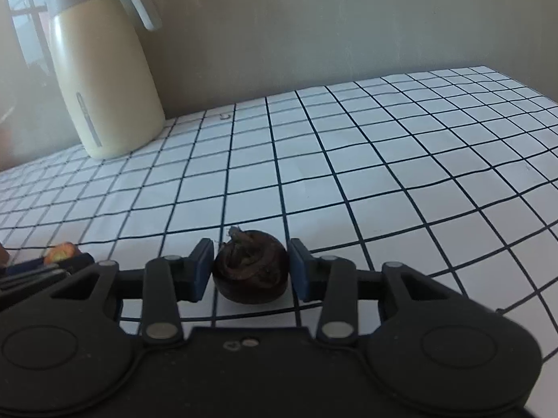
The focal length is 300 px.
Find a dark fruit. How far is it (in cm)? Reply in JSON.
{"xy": [250, 272], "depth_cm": 11.8}
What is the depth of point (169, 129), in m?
0.410
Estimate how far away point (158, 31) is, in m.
0.398
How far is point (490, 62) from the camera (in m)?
0.396
